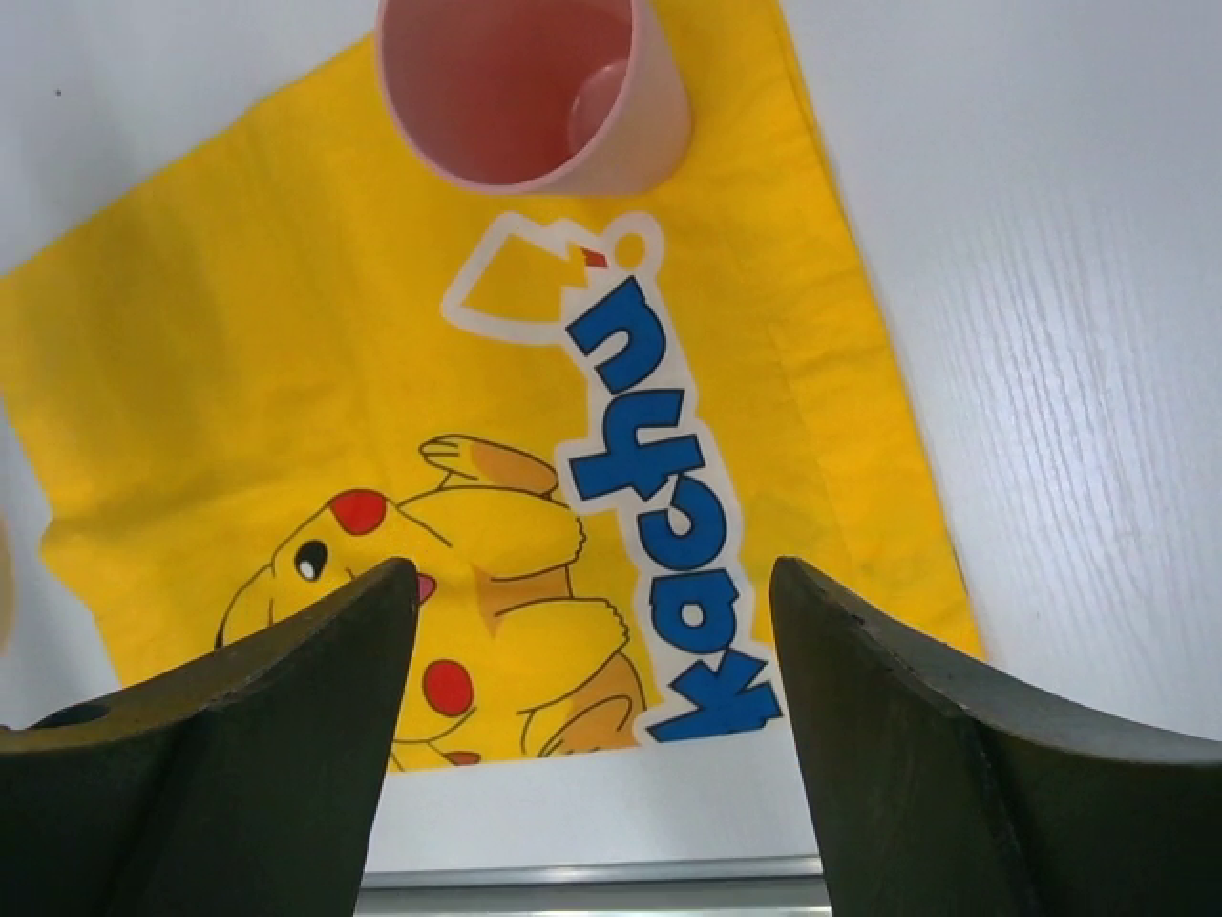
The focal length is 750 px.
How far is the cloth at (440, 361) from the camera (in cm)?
39.4
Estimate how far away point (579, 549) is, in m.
0.387
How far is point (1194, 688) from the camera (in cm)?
31.1
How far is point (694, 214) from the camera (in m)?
0.333
